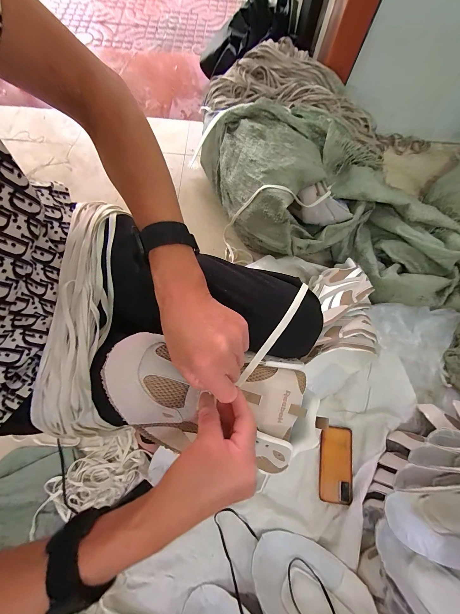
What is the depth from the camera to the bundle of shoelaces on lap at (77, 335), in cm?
32.1
